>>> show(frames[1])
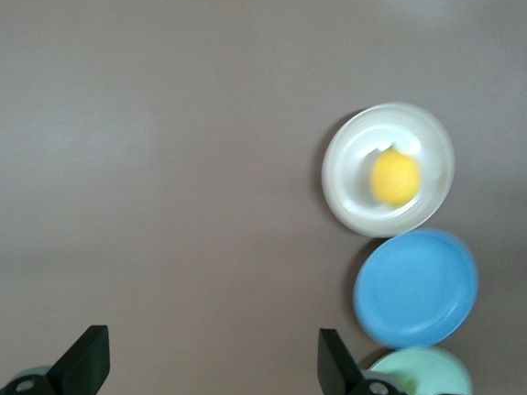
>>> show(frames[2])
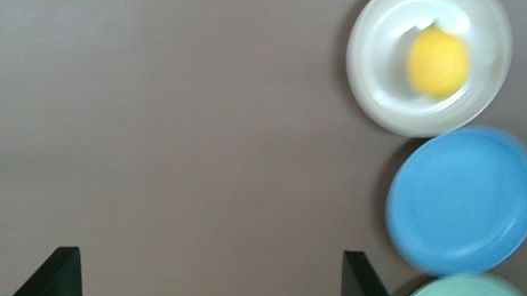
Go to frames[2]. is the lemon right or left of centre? Right.
